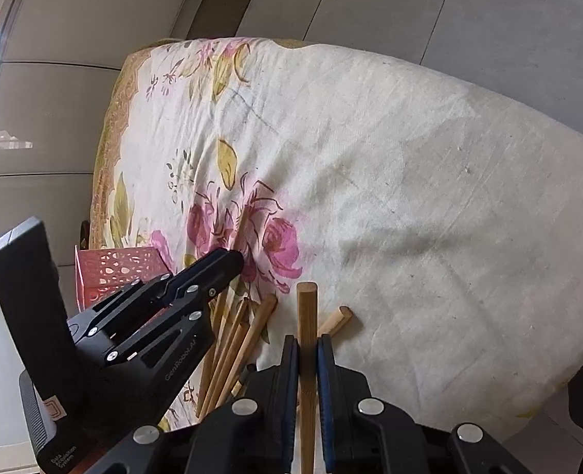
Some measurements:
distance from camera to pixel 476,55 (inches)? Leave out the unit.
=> 14.2
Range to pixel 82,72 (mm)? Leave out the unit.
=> 816
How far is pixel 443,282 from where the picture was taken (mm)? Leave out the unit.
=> 119
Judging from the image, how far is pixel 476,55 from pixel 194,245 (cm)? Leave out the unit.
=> 46.8
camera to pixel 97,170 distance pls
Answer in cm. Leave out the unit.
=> 59.0
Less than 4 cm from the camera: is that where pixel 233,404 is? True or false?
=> false
